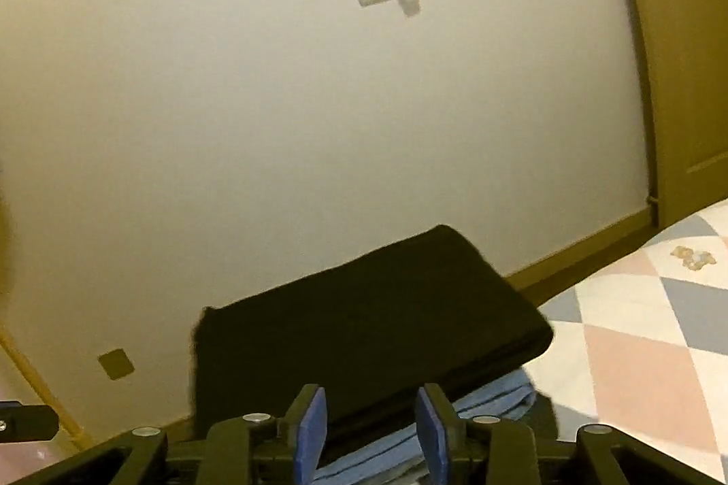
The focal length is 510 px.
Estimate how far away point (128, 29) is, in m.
1.043
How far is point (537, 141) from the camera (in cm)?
150.9
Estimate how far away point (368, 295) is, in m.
0.451
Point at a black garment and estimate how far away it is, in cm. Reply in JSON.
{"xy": [420, 309], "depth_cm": 41.5}
